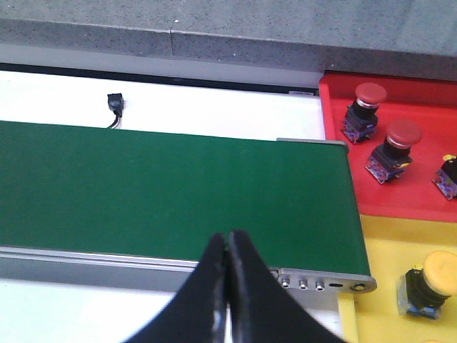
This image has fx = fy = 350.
What are the camera-frame x, y, z coordinates of the dark red mushroom-head push button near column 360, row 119, in cm? The axes are x right, y up, z forward.
Answer: [17.4, 5.6, 45.5]
